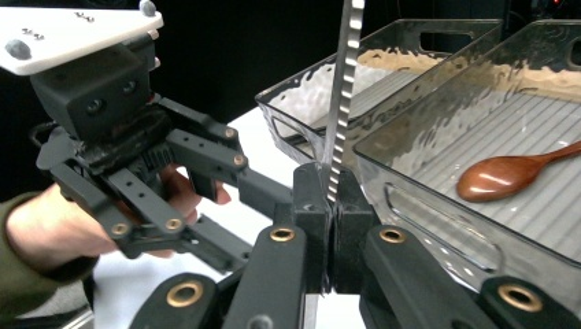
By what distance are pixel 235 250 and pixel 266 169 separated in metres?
0.250

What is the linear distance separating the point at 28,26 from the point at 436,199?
21.5 cm

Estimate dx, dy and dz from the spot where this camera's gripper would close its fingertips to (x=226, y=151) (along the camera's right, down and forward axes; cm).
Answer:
(-4.4, -1.4, 5.1)

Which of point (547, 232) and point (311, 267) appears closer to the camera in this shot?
point (311, 267)

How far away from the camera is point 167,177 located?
0.641ft

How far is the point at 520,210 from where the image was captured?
0.748 feet

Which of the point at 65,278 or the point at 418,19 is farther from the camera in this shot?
the point at 418,19

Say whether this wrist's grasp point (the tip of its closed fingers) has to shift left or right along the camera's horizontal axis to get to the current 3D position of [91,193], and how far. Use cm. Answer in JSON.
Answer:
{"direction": "left", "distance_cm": 10.2}

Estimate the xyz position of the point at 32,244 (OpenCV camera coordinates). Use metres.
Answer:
(-0.174, 0.054, 0.199)

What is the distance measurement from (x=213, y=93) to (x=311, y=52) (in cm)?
42.8

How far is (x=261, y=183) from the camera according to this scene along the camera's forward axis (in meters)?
0.154

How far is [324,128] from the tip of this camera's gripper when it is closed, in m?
0.296

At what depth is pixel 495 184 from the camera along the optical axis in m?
0.239

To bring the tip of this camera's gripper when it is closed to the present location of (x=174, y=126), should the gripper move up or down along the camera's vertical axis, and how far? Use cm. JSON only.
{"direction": "up", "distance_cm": 3.0}

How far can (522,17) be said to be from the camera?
4.283ft

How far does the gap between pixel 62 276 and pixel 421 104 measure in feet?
1.054

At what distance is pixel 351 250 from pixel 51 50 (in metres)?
0.132

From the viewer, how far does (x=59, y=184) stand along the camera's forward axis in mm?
145

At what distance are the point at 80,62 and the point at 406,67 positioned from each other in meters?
0.450

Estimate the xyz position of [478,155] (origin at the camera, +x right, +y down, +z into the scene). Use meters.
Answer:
(0.182, -0.008, 0.286)

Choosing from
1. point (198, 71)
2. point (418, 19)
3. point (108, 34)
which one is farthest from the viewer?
point (198, 71)

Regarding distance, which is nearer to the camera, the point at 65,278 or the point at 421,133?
the point at 65,278

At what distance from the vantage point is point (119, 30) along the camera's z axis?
12.7 cm

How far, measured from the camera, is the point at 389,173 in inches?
7.96

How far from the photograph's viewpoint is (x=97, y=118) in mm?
144

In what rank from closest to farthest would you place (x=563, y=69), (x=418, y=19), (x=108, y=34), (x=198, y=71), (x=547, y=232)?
(x=108, y=34)
(x=547, y=232)
(x=563, y=69)
(x=418, y=19)
(x=198, y=71)

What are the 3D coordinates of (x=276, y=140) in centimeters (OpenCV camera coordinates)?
(-1.8, -3.1, 38.6)
